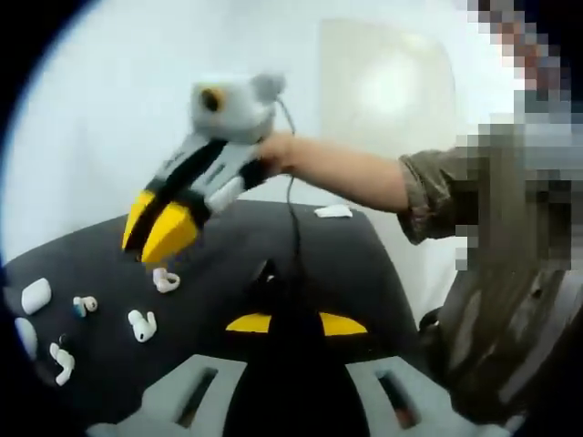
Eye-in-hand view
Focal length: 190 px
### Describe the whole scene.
A person holds up a grey and black gripper with yellow tips over a dark table, with a matching gripper visible at the bottom of the view. Several small white earphones and rounded white objects are scattered on the left side of the table. The wall behind is pale, and part of the person on the right is pixelated.

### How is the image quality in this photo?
Slightly blurry, with wide-angle distortion

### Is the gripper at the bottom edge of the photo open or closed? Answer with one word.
Open

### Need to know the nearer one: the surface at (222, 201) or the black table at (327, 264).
surface at (222, 201)

